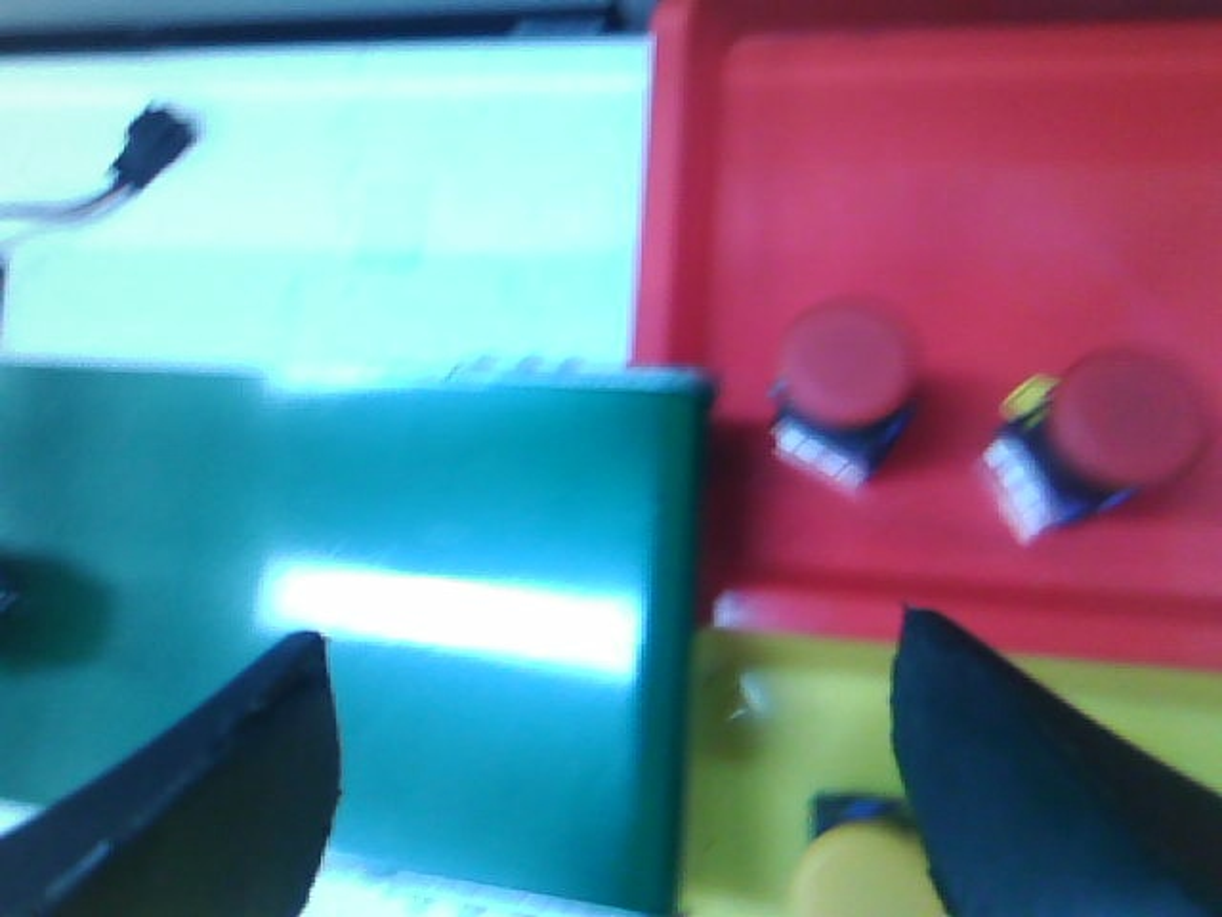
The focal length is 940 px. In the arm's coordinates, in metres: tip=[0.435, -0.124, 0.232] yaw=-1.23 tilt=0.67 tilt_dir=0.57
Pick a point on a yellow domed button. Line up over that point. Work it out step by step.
Yellow domed button: pixel (867, 868)
Going straight down, the gripper lands at: (740, 712)
Error right in the picture ≈ 0.032 m
Error up in the picture ≈ -0.038 m
Picture right, in the arm's axes = (cos(yaw), sin(yaw)) = (cos(-1.23), sin(-1.23)) = (0.334, -0.942)
Picture up, in the arm's axes = (-sin(yaw), cos(yaw)) = (0.942, 0.334)
Move = error right * picture right + error up * picture up = 0.032 * (0.334, -0.942) + (-0.038) * (0.942, 0.334) = (-0.025, -0.043) m
New position = tip + move = (0.435, -0.124) + (-0.025, -0.043) = (0.410, -0.167) m
Distance to move = sqrt((-0.025)^2 + (-0.043)^2) = 0.050 m
Lined up to begin with (within 0.02 m)? 0.050 >= 0.02, so no
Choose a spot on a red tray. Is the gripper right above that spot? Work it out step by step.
Red tray: pixel (1012, 180)
Going straight down, the gripper lands at: (740, 712)
Error right in the picture ≈ 0.108 m
Error up in the picture ≈ 0.182 m
Picture right, in the arm's axes = (cos(yaw), sin(yaw)) = (cos(-1.23), sin(-1.23)) = (0.334, -0.942)
Picture up, in the arm's axes = (-sin(yaw), cos(yaw)) = (0.942, 0.334)
Move = error right * picture right + error up * picture up = 0.108 * (0.334, -0.942) + 0.182 * (0.942, 0.334) = (0.208, -0.041) m
New position = tip + move = (0.435, -0.124) + (0.208, -0.041) = (0.643, -0.165) m
Distance to move = sqrt(0.208^2 + (-0.041)^2) = 0.212 m
Lined up (within 0.02 m)? 0.212 >= 0.02, so no
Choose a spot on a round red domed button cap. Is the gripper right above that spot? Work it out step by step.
Round red domed button cap: pixel (1127, 415)
Going straight down, the gripper lands at: (740, 712)
Error right in the picture ≈ 0.108 m
Error up in the picture ≈ 0.070 m
Picture right, in the arm's axes = (cos(yaw), sin(yaw)) = (cos(-1.23), sin(-1.23)) = (0.334, -0.942)
Picture up, in the arm's axes = (-sin(yaw), cos(yaw)) = (0.942, 0.334)
Move = error right * picture right + error up * picture up = 0.108 * (0.334, -0.942) + 0.070 * (0.942, 0.334) = (0.102, -0.078) m
New position = tip + move = (0.435, -0.124) + (0.102, -0.078) = (0.537, -0.202) m
Distance to move = sqrt(0.102^2 + (-0.078)^2) = 0.128 m
Lined up (within 0.02 m)? 0.128 >= 0.02, so no
